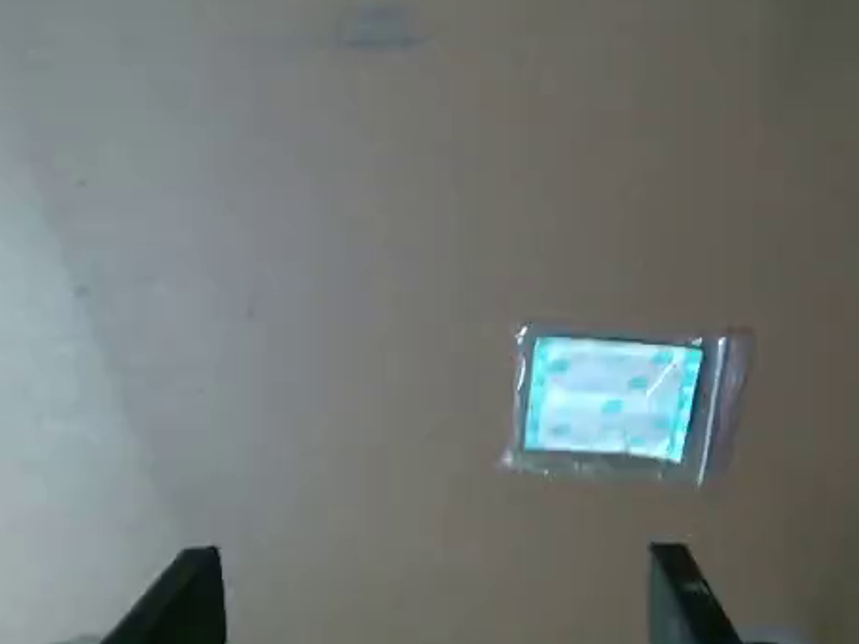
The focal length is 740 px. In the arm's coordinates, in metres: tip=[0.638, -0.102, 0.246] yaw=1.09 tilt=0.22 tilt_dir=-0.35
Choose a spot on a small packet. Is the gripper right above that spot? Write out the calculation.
Small packet: at (603, 404)
Spot straight below the gripper: (453, 253)
Gap right in the image ≈ 0.082 m
Gap up in the image ≈ -0.088 m
Image right, in the arm's axes = (cos(yaw), sin(yaw)) = (cos(1.09), sin(1.09)) = (0.462, 0.887)
Image up, in the arm's axes = (-sin(yaw), cos(yaw)) = (-0.887, 0.462)
Move = gap right × image right + gap up × image up = 0.082 × (0.462, 0.887) + (-0.088) × (-0.887, 0.462) = (0.116, 0.032) m
Target = tip + move = (0.638, -0.102) + (0.116, 0.032) = (0.754, -0.070) m
Length of the move = √(0.116² + 0.032²) = 0.120 m
Lined up (within 0.02 m)? 0.120 ≥ 0.02, so no
